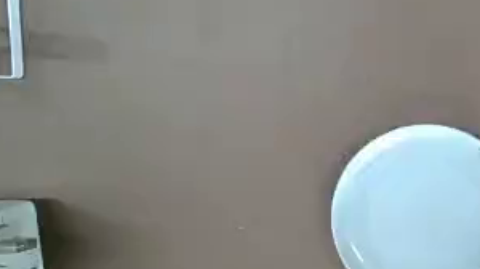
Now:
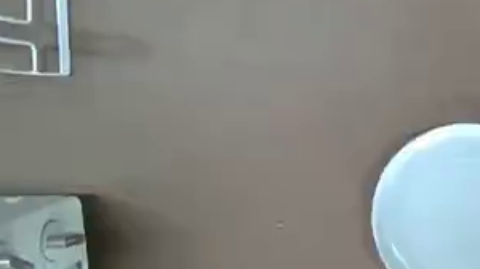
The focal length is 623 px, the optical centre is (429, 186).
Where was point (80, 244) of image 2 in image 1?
[34, 249]
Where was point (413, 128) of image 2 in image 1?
[373, 130]
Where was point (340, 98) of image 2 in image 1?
[298, 99]
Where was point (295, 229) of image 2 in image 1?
[255, 232]
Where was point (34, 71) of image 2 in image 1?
out of view
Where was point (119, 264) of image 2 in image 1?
out of view
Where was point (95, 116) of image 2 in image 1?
[50, 119]
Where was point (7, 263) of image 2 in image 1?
out of view
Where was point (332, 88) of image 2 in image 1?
[290, 90]
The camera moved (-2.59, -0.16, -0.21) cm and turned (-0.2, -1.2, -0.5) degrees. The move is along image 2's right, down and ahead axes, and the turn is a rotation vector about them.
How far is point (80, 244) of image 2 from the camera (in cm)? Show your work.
Same point in image 1: (34, 249)
Lens distortion: too large to triangulate
Estimated depth ≈ 59.8 cm
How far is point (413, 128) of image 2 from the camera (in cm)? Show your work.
Same point in image 1: (373, 130)
Lens distortion: small
Corrected for the turn = (373, 130) rotated by (0.2, 1.2, 0.5) degrees = (387, 127)
Shift in x = 387 - 413 = -26 px
Pixels from centre = 387 - 429 = -42 px
Depth = (focal length × move right - pixels from centre × move ahead) / shift = (623 × (-2.59) - (-42) × (-0.21)) / (-26) = (-1613.57 - 8.82) / (-26) = -1622.39 / (-26) = 62.4 cm
